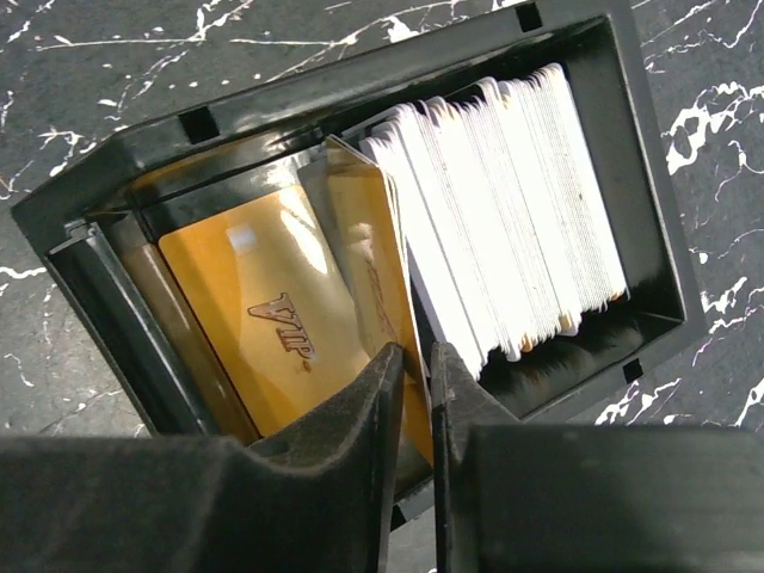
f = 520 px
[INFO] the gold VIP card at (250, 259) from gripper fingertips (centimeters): 6
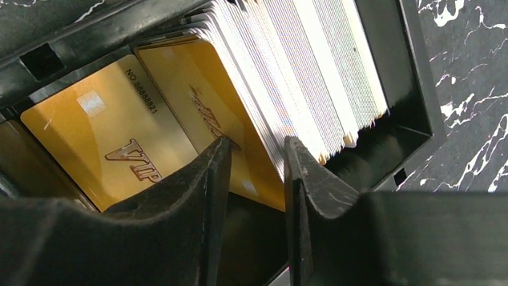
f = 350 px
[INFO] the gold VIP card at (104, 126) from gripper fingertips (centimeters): 7
